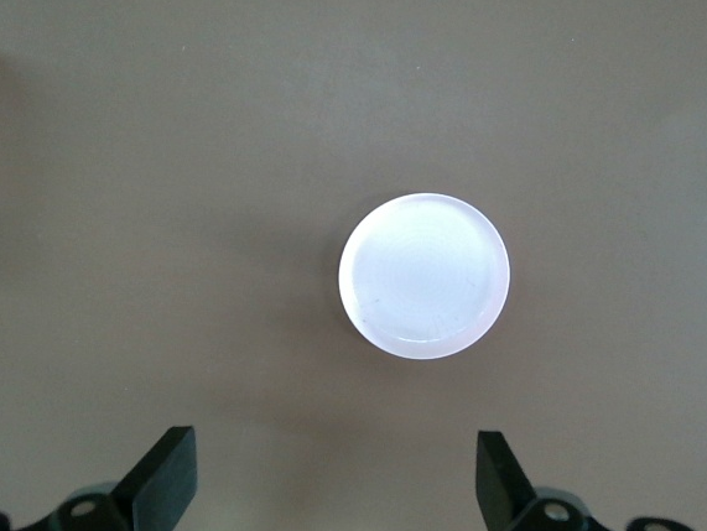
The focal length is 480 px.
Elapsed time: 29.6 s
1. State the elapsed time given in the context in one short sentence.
The elapsed time is 29.6 s.
2. Which object, the spot at (x=351, y=68) or the spot at (x=219, y=499), has more distance to the camera?
The spot at (x=219, y=499)
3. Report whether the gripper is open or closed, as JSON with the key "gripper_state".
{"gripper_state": "open"}
4. I'd like the distance from the camera to the spot at (x=213, y=60). A rough figure will do.
49 cm
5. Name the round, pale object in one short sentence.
It is a white plate.
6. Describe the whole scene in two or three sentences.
A round, shallow white dish, like a plate, rests on a plain grey-brown surface. Two dark gripper fingers reach in from the bottom corners of the view. Soft shadows fall across the surface, and nothing else is on it.
7. How far off is the white plate located at (x=425, y=276) from whoever took this picture? A rough figure will do.
53 cm
